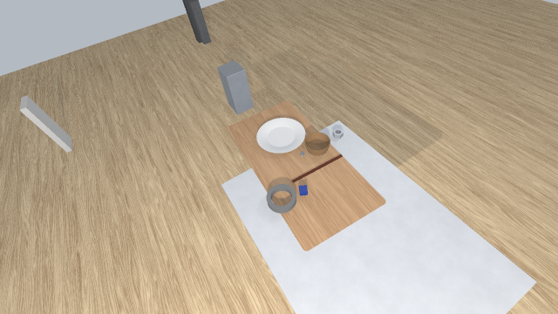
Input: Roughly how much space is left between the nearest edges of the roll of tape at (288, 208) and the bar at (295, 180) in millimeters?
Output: 30
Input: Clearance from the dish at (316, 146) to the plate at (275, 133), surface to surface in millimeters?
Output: 13
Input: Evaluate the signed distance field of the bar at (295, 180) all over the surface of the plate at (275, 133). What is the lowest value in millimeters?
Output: 117
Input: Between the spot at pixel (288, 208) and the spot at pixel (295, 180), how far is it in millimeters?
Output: 127
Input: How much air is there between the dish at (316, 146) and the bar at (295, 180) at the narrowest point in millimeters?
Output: 38
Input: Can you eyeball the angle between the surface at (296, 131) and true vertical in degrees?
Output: 75
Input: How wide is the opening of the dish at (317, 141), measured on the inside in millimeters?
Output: 97
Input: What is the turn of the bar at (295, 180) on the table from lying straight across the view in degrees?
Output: 29
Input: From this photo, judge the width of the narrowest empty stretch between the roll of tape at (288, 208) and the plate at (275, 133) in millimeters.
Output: 153
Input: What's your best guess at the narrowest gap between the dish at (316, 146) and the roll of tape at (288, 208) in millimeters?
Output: 176
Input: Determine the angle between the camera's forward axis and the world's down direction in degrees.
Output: 40
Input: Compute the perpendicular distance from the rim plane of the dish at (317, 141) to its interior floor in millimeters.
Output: 31
